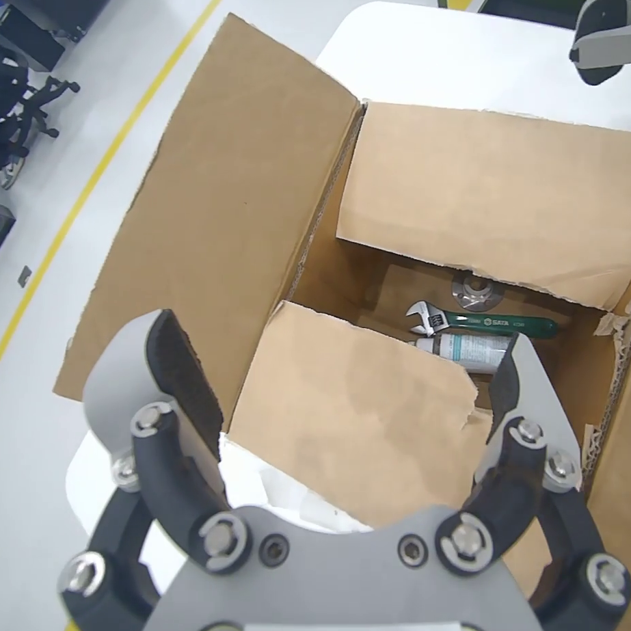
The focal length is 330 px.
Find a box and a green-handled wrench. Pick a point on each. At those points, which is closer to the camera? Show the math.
Box: at (318, 210), depth ≈ 27.7 cm
Green-handled wrench: at (433, 320), depth ≈ 35.4 cm
Comparison: 27.7 < 35.4
Closer: box
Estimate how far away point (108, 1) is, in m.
2.277
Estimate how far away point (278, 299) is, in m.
0.268
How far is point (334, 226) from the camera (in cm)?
29.9
